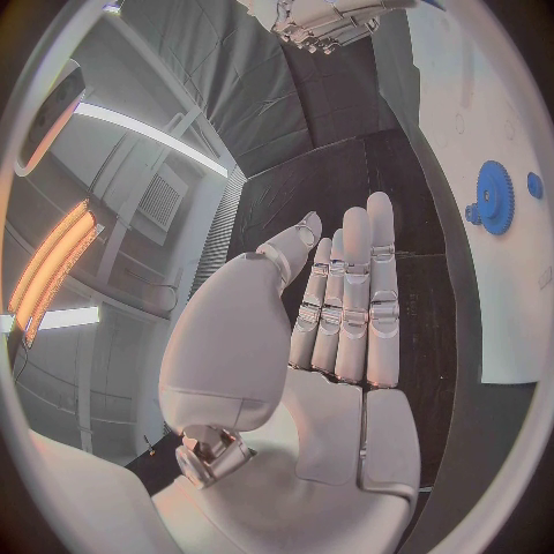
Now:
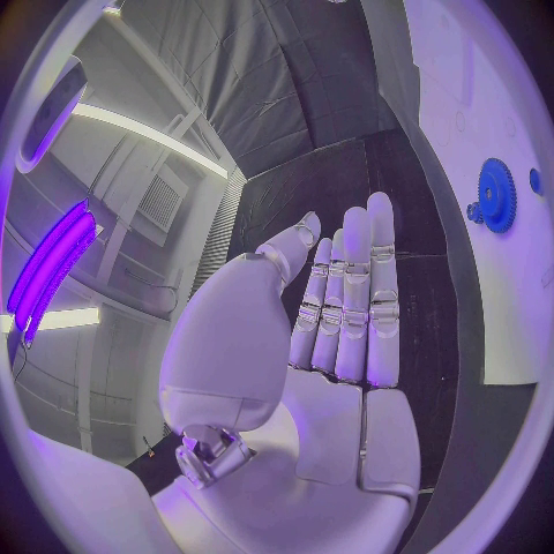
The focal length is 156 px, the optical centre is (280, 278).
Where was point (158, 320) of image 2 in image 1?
[158, 319]
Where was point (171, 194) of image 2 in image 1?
[171, 193]
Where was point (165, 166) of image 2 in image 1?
[165, 165]
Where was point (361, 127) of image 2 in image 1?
[361, 127]
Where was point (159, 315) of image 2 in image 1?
[159, 314]
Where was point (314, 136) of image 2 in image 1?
[314, 136]
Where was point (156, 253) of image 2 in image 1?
[156, 252]
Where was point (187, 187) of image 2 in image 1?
[187, 186]
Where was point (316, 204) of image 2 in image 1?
[316, 204]
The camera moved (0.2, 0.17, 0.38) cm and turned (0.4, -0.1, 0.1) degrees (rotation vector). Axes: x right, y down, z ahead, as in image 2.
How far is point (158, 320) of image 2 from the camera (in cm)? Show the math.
In image 1: (158, 319)
Lens distortion: too large to triangulate
Depth ≈ 138.0 cm
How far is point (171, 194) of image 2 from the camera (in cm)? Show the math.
In image 1: (171, 193)
Lens distortion: too large to triangulate
Depth ≈ 164.7 cm
